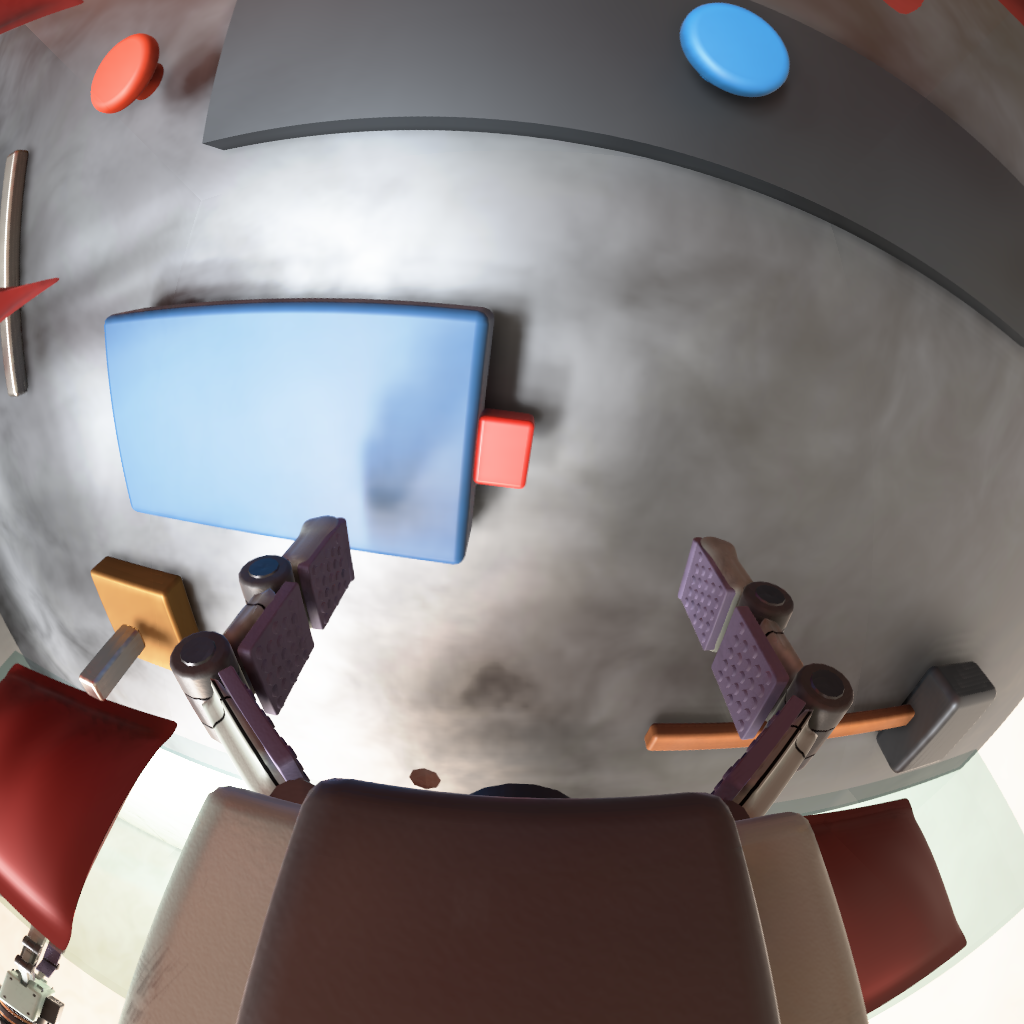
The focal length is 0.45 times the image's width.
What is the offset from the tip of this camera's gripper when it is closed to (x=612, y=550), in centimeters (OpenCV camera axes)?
(4.1, 0.2, 5.5)

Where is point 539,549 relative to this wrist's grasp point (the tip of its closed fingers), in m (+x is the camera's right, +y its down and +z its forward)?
(0.010, 0.002, 0.056)

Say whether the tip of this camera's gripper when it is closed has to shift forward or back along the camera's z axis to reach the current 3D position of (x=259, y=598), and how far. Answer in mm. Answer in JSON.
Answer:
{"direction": "back", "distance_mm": 42}

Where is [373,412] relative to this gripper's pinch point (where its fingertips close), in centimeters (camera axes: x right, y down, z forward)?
(-4.6, -4.6, 0.0)

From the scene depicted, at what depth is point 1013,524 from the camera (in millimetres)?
179

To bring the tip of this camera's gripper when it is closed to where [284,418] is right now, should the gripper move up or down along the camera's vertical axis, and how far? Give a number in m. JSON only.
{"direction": "up", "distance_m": 0.046}

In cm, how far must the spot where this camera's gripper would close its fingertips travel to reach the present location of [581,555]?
6.3

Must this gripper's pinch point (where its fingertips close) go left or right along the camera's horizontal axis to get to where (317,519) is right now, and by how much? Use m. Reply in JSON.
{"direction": "left", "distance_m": 0.061}

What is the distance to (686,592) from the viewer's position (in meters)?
0.136

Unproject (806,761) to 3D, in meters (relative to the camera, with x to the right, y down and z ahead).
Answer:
(0.067, 0.057, 0.079)

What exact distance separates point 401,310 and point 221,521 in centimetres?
11.2

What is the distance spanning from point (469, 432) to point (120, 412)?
0.491 ft

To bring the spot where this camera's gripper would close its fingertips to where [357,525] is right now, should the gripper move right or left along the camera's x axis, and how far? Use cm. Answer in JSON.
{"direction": "left", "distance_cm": 5.7}

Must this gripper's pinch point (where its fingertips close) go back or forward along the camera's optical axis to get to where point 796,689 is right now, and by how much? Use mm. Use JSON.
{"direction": "back", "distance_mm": 61}

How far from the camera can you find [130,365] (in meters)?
0.130

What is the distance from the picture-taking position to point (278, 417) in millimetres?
141

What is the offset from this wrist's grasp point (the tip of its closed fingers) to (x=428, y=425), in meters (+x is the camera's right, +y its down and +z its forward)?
(-0.028, -0.041, 0.002)

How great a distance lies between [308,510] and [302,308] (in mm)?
72

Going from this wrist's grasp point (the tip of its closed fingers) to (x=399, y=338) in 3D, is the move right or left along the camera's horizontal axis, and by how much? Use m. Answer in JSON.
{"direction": "left", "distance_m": 0.036}

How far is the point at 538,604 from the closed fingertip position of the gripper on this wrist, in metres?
0.076
